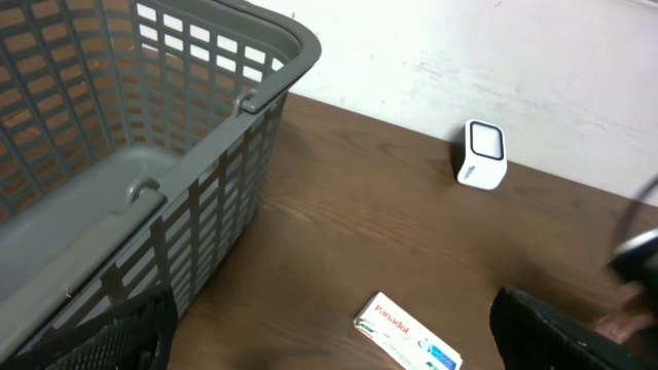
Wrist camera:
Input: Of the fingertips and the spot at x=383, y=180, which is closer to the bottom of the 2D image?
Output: The fingertips are closer to the bottom edge than the spot at x=383, y=180.
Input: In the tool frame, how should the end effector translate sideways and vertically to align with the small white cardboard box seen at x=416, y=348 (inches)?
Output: The alignment correction needed for the small white cardboard box seen at x=416, y=348 in the tool frame is 4.0 inches to the right and 10.8 inches down.
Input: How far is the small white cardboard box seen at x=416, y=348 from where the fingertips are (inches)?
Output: The distance from the fingertips to the small white cardboard box seen at x=416, y=348 is 13.9 inches.
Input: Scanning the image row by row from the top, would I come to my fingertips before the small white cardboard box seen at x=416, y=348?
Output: Yes.
